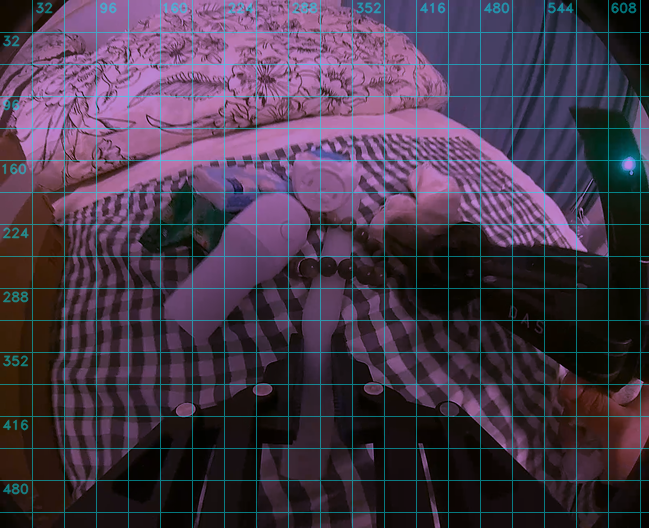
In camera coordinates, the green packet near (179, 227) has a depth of 15 cm.
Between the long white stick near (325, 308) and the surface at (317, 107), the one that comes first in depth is the long white stick near (325, 308).
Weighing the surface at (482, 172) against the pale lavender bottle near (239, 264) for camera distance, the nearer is the pale lavender bottle near (239, 264).
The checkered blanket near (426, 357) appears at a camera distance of 14 cm.
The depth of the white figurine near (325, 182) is 18 cm.
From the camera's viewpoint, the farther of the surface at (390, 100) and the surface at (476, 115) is the surface at (476, 115).
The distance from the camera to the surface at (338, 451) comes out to 10 cm.
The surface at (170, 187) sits 21 cm from the camera.
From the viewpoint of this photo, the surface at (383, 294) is 16 cm away.
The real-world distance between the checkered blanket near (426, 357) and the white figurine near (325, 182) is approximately 14 cm.
